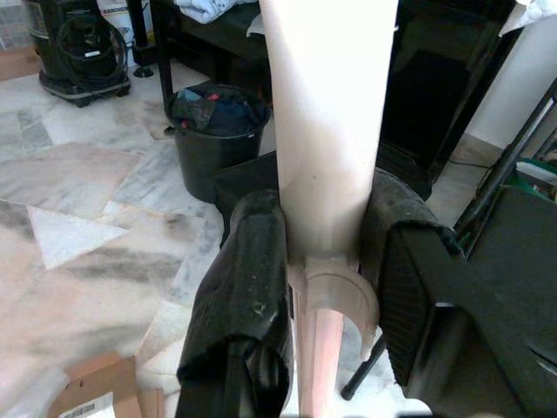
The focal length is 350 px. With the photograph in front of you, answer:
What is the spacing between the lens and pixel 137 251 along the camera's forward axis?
0.945 m

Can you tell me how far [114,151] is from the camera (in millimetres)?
1218

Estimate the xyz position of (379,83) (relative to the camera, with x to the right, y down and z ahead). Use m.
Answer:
(0.020, -0.024, 0.070)

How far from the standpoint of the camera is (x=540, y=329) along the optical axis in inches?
17.88

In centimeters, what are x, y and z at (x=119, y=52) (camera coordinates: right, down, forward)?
(-62.5, -59.6, 137.1)

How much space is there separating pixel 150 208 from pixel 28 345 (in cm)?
44.3

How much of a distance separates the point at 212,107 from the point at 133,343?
61.3 cm

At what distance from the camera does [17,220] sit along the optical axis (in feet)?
3.187

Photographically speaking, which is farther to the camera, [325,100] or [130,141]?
[130,141]

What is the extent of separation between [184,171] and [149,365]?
534mm

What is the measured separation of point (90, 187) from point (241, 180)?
56.5 cm

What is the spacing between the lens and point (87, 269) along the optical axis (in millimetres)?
892

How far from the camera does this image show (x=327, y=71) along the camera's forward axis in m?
0.061

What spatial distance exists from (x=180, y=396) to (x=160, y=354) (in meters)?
0.789

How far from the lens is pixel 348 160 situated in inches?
2.76

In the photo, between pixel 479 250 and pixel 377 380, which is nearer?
pixel 479 250

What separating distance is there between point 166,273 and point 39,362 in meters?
0.313

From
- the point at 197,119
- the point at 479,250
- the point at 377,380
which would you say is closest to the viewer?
the point at 479,250

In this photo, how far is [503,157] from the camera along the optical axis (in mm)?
674

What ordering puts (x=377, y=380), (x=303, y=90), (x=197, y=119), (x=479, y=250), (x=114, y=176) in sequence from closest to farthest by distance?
(x=303, y=90) < (x=479, y=250) < (x=377, y=380) < (x=197, y=119) < (x=114, y=176)

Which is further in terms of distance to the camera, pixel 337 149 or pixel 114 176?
pixel 114 176

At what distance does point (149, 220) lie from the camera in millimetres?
1020

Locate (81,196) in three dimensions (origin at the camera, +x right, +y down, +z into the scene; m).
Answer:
(-0.598, -0.027, 1.058)
